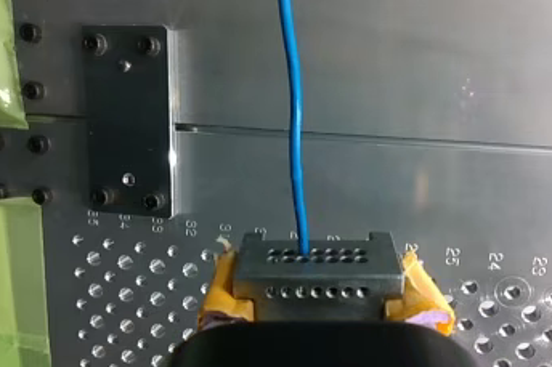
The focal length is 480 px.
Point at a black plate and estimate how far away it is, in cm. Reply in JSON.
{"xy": [130, 120], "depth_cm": 25.6}
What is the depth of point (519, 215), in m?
0.230
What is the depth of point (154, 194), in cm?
25.9
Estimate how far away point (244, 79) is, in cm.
24.3
